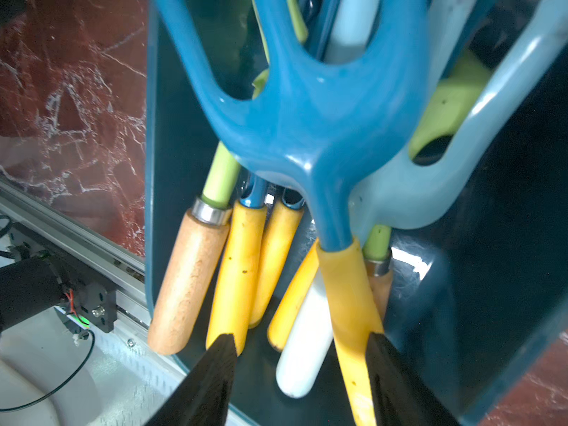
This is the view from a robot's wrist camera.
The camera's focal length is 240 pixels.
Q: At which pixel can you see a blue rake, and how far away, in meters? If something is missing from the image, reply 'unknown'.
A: (314, 121), 0.070 m
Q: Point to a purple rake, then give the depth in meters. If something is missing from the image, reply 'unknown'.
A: unknown
